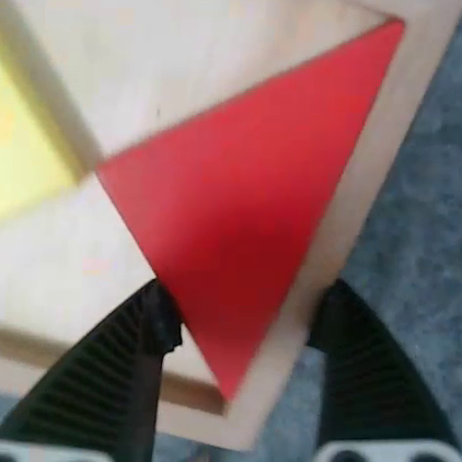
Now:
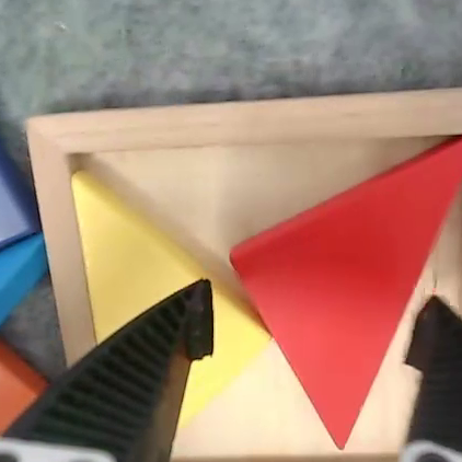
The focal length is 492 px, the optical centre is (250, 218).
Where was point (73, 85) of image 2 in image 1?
out of view
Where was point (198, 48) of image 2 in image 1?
out of view
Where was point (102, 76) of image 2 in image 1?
out of view
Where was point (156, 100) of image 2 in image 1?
out of view
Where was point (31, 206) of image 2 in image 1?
out of view
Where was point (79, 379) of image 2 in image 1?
on the gripper
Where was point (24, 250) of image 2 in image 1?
out of view
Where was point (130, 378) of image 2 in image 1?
on the gripper
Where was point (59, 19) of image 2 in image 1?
out of view
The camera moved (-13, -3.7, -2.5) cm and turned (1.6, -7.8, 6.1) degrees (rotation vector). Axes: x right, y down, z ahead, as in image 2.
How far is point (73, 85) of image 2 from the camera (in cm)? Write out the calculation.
Same point in image 1: out of view, so can't triangulate
Depth ≈ 12.8 cm
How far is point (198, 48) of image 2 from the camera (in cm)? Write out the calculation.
Same point in image 1: out of view, so can't triangulate
Depth ≈ 12.4 cm
